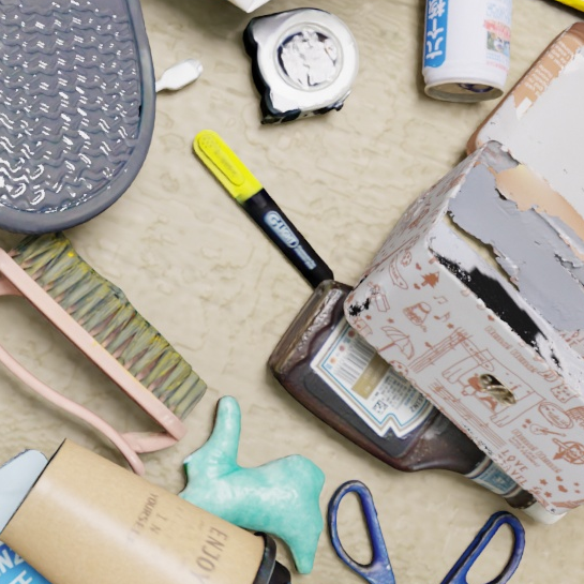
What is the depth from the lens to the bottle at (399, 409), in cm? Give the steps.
Edge pixels: (325, 280), (538, 519)
Real size parallel to the image plane ≈ 19.0 cm
Apparent size = √((538 - 325)² + (519 - 280)²) = 320 px
Focal length ≈ 980 px
Distance from the camera = focal length · real size / apparent size = 980 · 19.0 / 320 = 58.2 cm
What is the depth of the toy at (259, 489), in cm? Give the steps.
Edge pixels: (183, 461), (317, 547)
Real size parallel to the image plane ≈ 9.2 cm
Apparent size = √((317 - 183)² + (547 - 461)²) = 159 px
Distance from the camera = focal length · real size / apparent size = 980 · 9.2 / 159 = 56.7 cm
